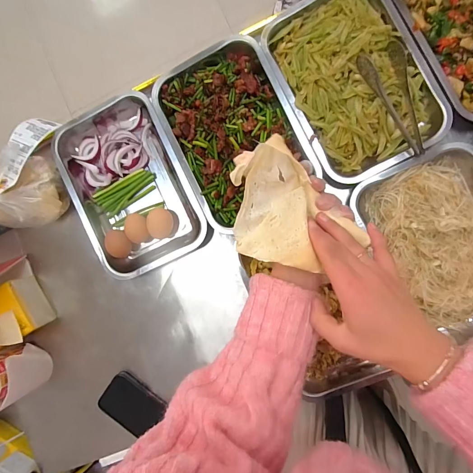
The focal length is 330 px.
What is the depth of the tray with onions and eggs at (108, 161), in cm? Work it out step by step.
Endpoints: (92, 109), (164, 265)
Actual size ≈ 32.3 cm
Size in the image = √((164 − 92)² + (265 − 109)²) = 172 px
Distance = focal length × actual size / size in the image = 330 × 32.3 / 172 = 62.0 cm
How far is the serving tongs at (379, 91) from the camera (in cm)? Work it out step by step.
Endpoints: (388, 54), (423, 150)
Actual size ≈ 15.8 cm
Size in the image = √((423 − 388)² + (150 − 54)²) = 102 px
Distance = focal length × actual size / size in the image = 330 × 15.8 / 102 = 51.1 cm
